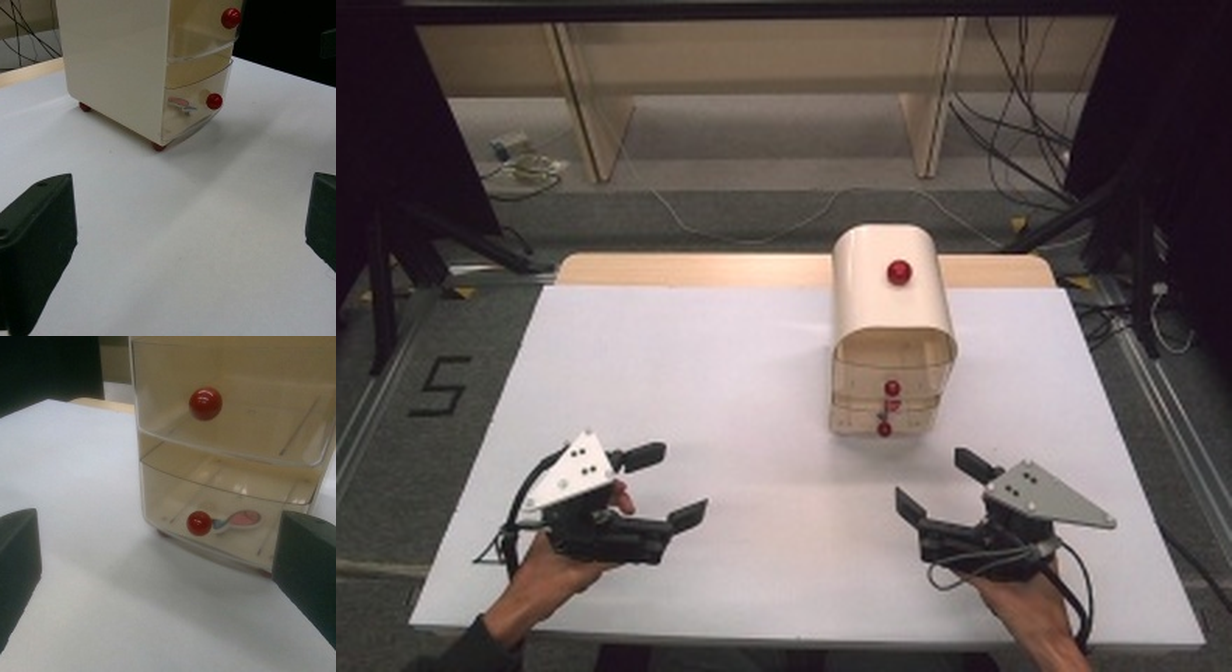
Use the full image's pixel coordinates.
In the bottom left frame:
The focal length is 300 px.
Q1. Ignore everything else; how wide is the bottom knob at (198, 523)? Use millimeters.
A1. Something like 16 mm.

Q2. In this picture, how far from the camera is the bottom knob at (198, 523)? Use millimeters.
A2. I'd say 201 mm.

